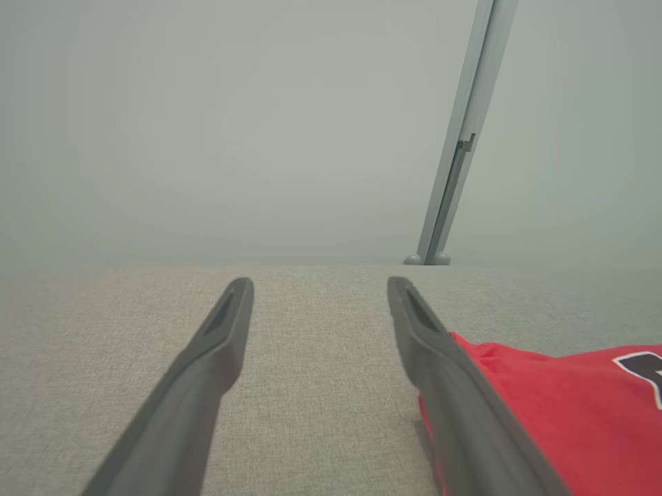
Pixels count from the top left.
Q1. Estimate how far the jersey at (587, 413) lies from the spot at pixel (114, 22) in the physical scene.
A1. 70.5 centimetres

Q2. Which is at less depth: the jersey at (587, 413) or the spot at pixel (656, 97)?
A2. the jersey at (587, 413)

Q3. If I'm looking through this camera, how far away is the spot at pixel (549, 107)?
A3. 67.7 centimetres

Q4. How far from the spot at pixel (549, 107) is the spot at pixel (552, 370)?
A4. 66.5 centimetres

